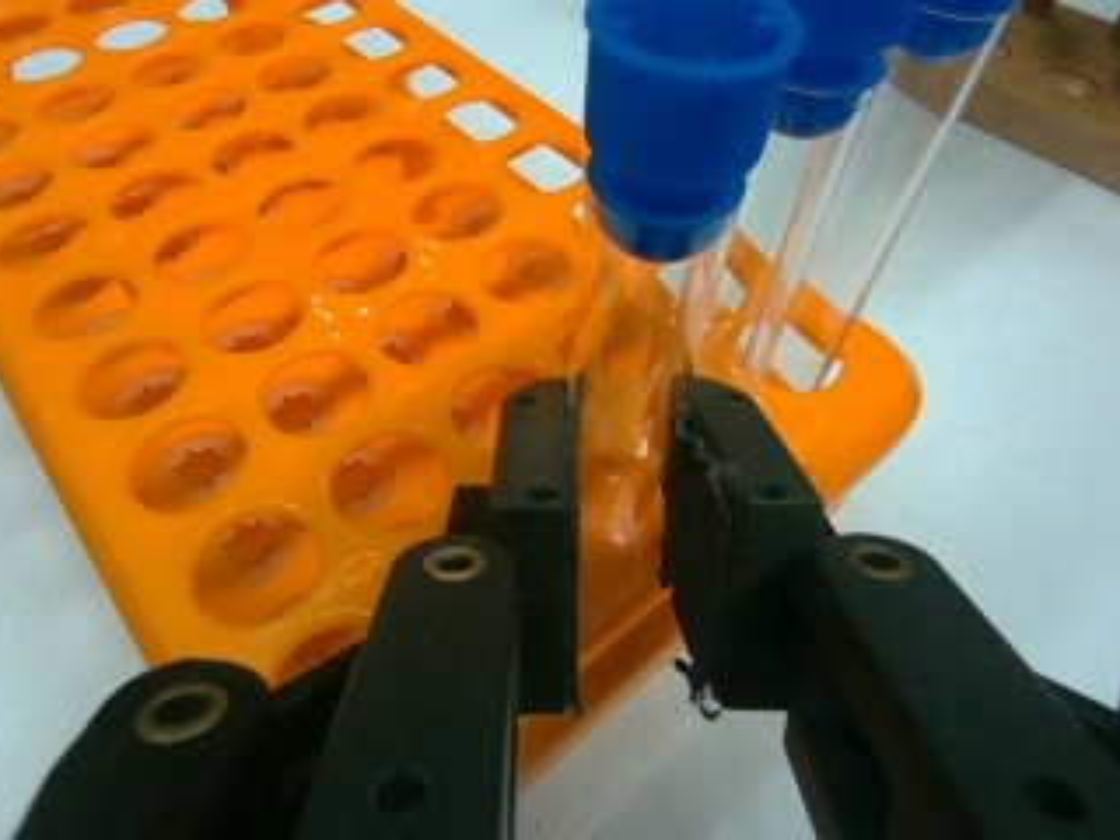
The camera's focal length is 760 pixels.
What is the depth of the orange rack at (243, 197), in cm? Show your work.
Actual size ≈ 12.2 cm
Opposite edges: (9, 393), (552, 109)
Size in the image = sqrt((552 - 9)^2 + (393 - 109)^2) = 613 px
Depth = focal length * actual size / size in the image = 760 * 12.2 / 613 = 15.1 cm
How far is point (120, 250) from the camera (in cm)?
14.8
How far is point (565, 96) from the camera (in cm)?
26.4
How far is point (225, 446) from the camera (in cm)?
12.4
